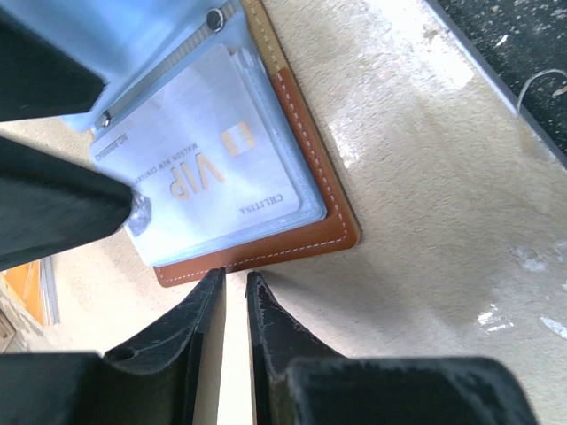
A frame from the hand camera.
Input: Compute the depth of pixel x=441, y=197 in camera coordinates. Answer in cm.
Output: Approx. 10.7 centimetres.
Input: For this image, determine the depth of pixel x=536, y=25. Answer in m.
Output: Approx. 0.097 metres.
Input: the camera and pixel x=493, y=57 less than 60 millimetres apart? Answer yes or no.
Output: No.
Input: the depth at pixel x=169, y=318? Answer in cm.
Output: Approx. 9.3 centimetres.
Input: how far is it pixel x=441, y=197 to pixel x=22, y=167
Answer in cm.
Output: Approx. 10.0 centimetres.
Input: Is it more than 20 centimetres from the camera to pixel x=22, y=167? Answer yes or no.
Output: No.
